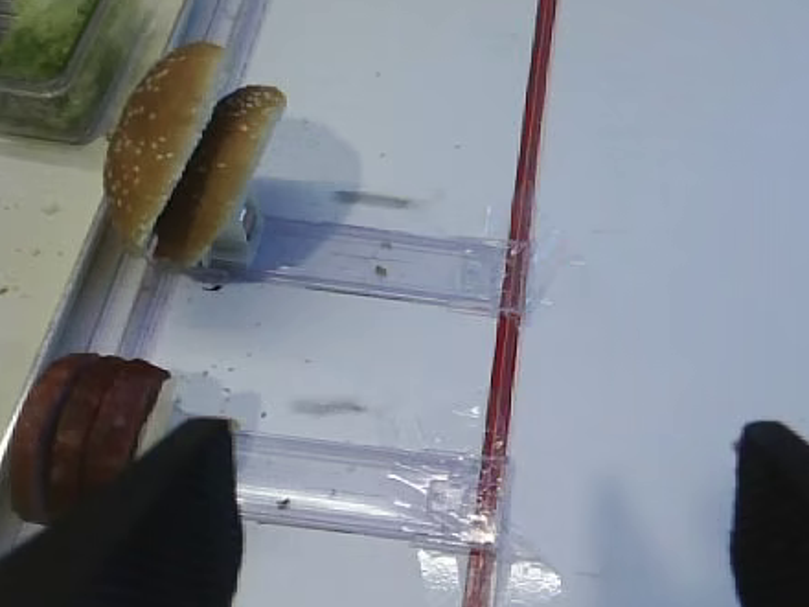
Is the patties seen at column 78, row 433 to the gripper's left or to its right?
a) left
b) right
a) left
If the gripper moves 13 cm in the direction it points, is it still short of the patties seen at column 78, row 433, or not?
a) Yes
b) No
a) Yes
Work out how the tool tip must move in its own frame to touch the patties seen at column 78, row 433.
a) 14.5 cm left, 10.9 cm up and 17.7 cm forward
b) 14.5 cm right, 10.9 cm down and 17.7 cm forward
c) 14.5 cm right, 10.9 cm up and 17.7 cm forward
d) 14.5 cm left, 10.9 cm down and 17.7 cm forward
d) 14.5 cm left, 10.9 cm down and 17.7 cm forward
